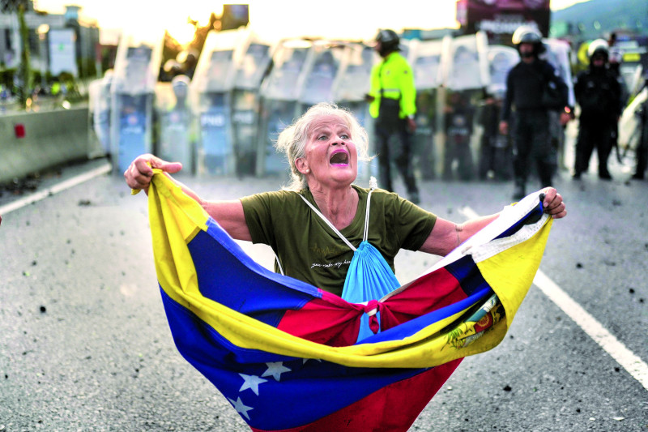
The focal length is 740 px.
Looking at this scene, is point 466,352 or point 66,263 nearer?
point 466,352

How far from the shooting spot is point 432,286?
2.86m

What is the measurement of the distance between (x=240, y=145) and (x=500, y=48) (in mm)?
5186

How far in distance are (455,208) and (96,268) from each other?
4931mm

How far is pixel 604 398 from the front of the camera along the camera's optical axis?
3967 mm

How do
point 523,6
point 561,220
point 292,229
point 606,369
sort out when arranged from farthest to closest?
point 523,6 → point 561,220 → point 606,369 → point 292,229

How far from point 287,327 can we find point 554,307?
11.3 feet

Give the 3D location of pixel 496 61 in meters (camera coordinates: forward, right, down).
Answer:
(13.50, 3.15, -2.81)

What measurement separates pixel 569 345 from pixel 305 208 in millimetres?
2454

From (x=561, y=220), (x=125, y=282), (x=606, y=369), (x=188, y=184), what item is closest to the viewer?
(x=606, y=369)

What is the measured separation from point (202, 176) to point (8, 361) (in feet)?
30.1

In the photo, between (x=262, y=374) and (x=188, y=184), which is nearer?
(x=262, y=374)

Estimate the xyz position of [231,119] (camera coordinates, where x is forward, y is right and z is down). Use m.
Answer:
(13.69, -1.71, -1.78)

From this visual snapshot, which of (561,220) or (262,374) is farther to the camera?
(561,220)

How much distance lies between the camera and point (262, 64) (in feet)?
45.5

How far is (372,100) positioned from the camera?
10.6m

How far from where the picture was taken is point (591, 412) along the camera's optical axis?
149 inches

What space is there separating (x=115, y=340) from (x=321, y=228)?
2.44 m

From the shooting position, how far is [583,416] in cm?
377

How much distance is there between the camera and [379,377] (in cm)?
263

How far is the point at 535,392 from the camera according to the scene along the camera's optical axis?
4.09m

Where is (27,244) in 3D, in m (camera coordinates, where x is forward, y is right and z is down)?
(7.78, -3.11, 0.30)

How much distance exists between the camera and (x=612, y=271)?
6621 mm
